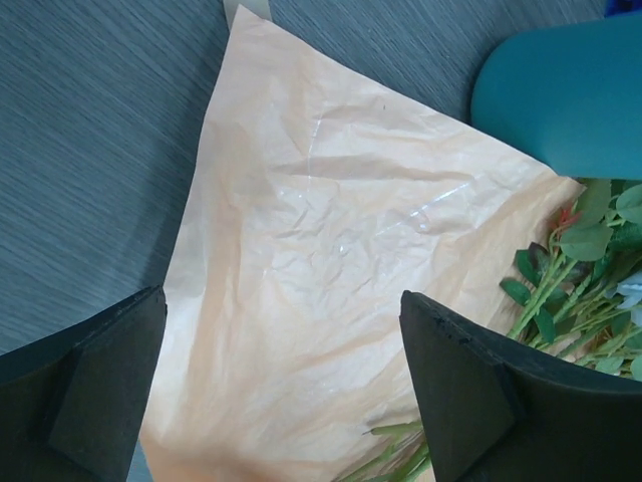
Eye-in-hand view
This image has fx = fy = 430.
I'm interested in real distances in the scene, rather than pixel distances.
Q: Can you measure the spot at pixel x=604, y=189 to the spot at pixel x=152, y=66?
A: About 34.5 centimetres.
Q: Is the spot at pixel x=327, y=423 more than 20 centimetres from where the picture was taken?
A: Yes
Q: please estimate depth for the spot at pixel x=152, y=66
A: Maybe 21.7 centimetres.
Q: Is the spot at pixel x=521, y=327 more in the foreground than the spot at pixel x=352, y=75?
A: No
Q: camera to the spot at pixel x=112, y=417 distance pls
A: The camera is 10.1 centimetres from the spot at pixel x=112, y=417.
Q: At what distance from the camera does the spot at pixel x=604, y=189 appear?
A: It's 35.9 centimetres away.
Q: depth of the spot at pixel x=75, y=81
A: Looks like 20.2 centimetres.
